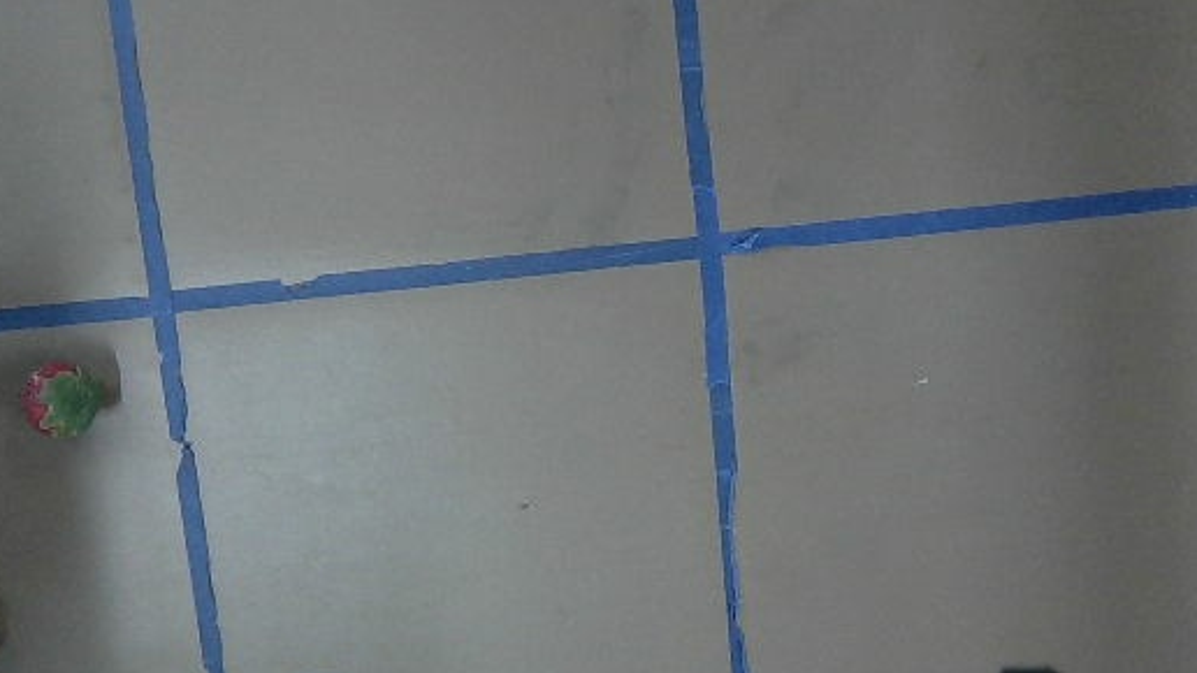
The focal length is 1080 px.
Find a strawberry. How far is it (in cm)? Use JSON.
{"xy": [63, 395], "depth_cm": 45.9}
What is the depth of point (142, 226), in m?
0.476
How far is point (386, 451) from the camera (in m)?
0.486
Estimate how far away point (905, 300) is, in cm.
47.6
